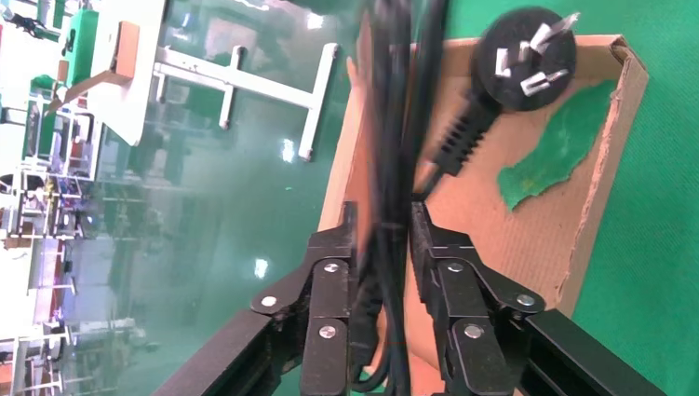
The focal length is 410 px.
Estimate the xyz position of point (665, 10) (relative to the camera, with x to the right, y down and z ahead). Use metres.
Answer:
(0.173, -0.103, 0.220)

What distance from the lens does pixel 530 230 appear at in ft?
0.870

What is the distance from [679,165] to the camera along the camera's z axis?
21.0 cm

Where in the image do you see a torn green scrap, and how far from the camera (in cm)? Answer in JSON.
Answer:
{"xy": [556, 152], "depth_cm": 25.6}

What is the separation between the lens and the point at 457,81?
314 mm

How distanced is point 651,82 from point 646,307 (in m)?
0.125

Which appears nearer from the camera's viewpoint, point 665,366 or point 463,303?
point 463,303

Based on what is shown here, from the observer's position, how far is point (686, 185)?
0.681ft

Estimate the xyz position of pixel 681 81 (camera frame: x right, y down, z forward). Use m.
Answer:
(0.178, -0.062, 0.212)

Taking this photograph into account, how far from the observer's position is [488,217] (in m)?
0.289

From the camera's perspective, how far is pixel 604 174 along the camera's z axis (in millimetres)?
220

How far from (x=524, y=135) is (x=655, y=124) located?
0.074 meters

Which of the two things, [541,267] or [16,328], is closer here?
[541,267]

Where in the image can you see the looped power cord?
(387, 124)

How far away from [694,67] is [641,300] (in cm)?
12.8

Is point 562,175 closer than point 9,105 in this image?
Yes

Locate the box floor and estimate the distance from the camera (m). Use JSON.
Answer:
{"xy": [560, 246], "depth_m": 0.251}

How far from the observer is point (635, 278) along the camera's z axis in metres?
0.222

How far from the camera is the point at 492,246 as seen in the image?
0.284m

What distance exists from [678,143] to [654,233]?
5.0cm
